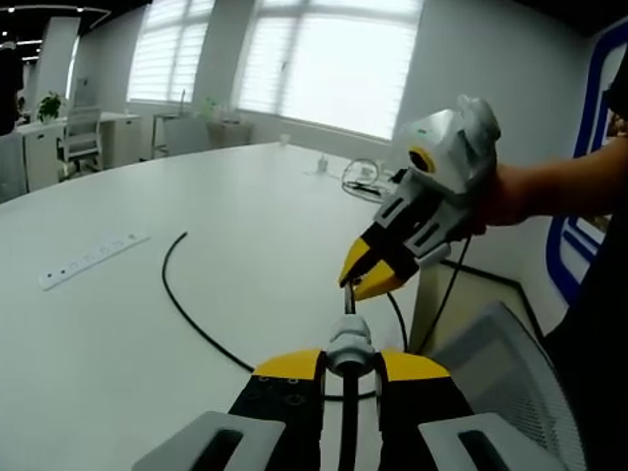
For the gland located at <347, 337> and point <530, 422>, which is farther from the camera?
Answer:
Point <530, 422> is farther.
For point <327, 385> and point <318, 97>, which is farther from the camera?
Answer:
Point <318, 97> is farther.
For point <458, 317> and point <386, 342>, which is farther from the camera?
Answer:
Point <458, 317> is farther.
